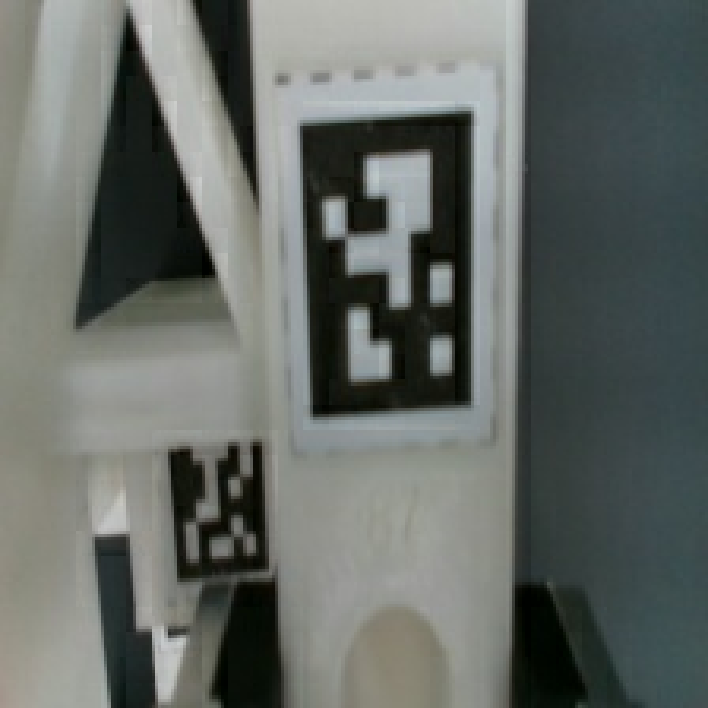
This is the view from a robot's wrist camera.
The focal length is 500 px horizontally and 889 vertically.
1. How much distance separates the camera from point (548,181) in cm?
~20.4 cm
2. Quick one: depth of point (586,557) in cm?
~22.4 cm
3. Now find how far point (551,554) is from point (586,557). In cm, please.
~1.6 cm
